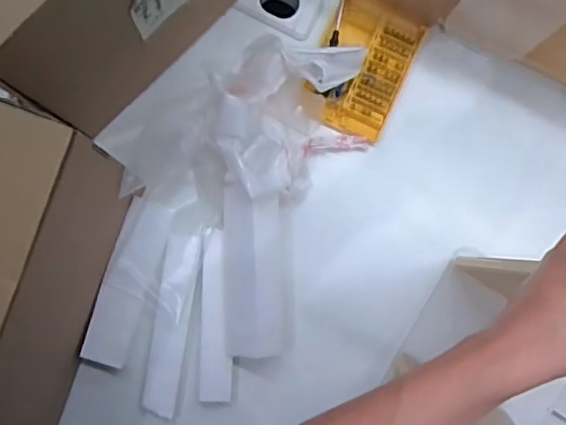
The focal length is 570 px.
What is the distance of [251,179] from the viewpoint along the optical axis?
631 mm

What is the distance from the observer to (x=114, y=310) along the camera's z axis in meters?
0.666

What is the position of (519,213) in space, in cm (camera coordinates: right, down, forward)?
(30.0, 0.5, 73.4)

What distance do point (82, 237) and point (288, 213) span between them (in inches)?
9.75

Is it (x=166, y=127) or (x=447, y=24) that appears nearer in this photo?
(x=166, y=127)

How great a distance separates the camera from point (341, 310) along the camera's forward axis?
2.375 feet

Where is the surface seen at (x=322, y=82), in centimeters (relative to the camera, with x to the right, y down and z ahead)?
(4.4, -14.2, 67.0)

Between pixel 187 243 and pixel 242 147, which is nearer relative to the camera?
pixel 242 147

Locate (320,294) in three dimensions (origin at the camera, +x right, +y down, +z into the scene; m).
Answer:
(0.047, 0.107, 0.722)

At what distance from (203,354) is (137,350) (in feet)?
0.264

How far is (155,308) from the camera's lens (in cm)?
68.6

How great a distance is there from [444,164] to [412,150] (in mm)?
46

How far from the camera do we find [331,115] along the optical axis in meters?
0.714

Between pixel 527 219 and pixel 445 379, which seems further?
pixel 527 219

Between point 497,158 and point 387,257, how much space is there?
0.611ft

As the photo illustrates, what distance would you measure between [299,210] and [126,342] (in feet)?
0.871

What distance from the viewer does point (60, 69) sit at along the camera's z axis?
0.576 m

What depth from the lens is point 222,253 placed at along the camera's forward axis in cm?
69.3

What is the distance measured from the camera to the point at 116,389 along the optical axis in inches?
26.91

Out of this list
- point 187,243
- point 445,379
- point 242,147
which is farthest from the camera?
point 187,243

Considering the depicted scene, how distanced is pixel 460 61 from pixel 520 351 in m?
0.500

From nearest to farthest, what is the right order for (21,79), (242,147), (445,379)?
(445,379) → (21,79) → (242,147)

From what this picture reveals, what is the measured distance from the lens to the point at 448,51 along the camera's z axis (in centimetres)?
73.9
